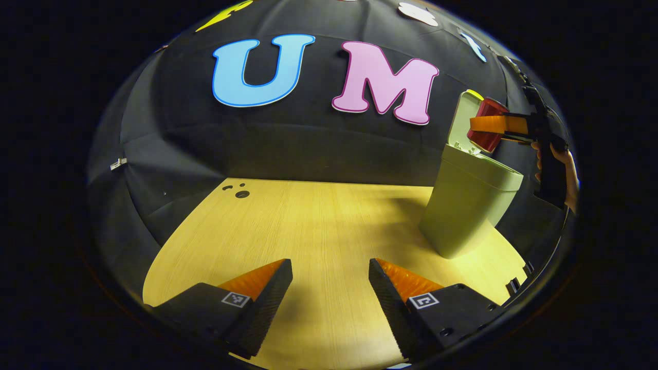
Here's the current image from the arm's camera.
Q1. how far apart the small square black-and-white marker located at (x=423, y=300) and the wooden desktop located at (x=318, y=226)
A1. Roughly 15.9 inches.

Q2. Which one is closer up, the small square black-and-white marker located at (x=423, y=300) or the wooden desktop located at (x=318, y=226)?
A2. the small square black-and-white marker

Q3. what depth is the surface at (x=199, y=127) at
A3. I'd say 16.6 inches.

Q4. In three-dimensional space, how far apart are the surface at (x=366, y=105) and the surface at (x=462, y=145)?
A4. The distance is about 13.2 inches.

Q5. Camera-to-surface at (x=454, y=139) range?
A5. It's about 13.3 inches away.

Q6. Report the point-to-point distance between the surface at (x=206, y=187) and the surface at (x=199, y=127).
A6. Close to 12.0 inches.

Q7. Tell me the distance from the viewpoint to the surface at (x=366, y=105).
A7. 18.1 inches, roughly.

